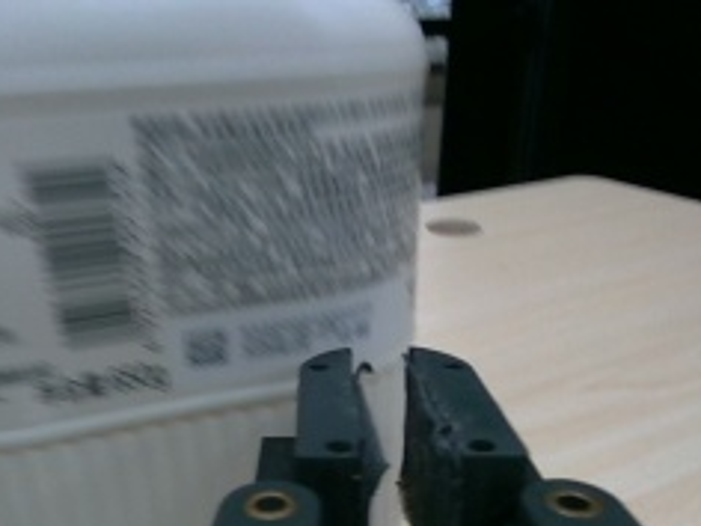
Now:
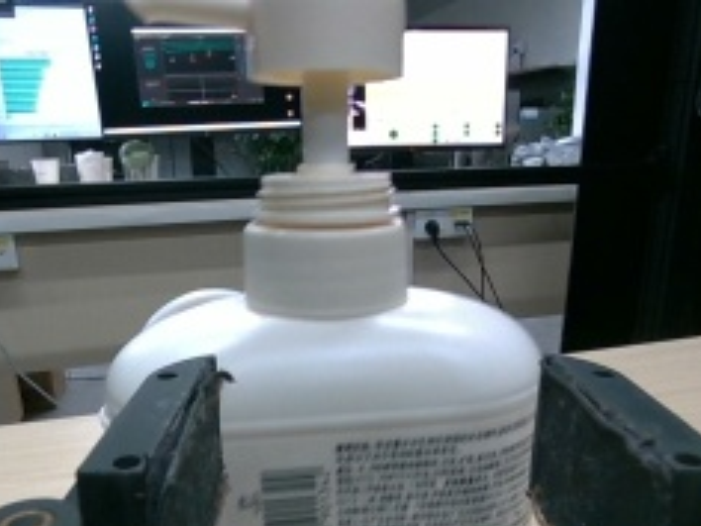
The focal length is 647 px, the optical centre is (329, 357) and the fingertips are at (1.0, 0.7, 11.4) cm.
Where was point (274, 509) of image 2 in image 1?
[54, 228]
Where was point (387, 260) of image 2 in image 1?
out of view
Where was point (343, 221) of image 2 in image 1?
out of view
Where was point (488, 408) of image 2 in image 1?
[350, 70]
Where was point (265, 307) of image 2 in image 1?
out of view
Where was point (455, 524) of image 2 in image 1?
[318, 248]
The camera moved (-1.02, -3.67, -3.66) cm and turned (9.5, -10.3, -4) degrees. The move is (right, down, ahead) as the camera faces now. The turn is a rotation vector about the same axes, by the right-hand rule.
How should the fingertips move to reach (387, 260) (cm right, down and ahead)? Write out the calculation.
In image 1: out of view, so can't triangulate
Depth by eye ≈ 13.5 cm
Right of the camera = (x − centre x) × depth / focal length = (387 − 329) × 13.5 / 647 = 1.2 cm
Down from the camera = (y − centre y) × depth / focal length = (260 − 357) × 13.5 / 647 = -2.0 cm
From the fingertips = (right, down, depth) − fingertips = (1.2, -2.0, 13.5) − (1.0, 0.7, 11.4) = (0.2, -2.7, 2.1) cm
Would the fingertips close on that exact spot? no
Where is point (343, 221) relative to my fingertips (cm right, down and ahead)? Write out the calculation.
In image 1: out of view, so can't triangulate
Depth by eye ≈ 13.2 cm
Right of the camera = (x − centre x) × depth / focal length = (343 − 329) × 13.2 / 647 = 0.3 cm
Down from the camera = (y − centre y) × depth / focal length = (221 − 357) × 13.2 / 647 = -2.8 cm
From the fingertips = (right, down, depth) − fingertips = (0.3, -2.8, 13.2) − (1.0, 0.7, 11.4) = (-0.7, -3.5, 1.8) cm
Would the fingertips close on that exact spot? no
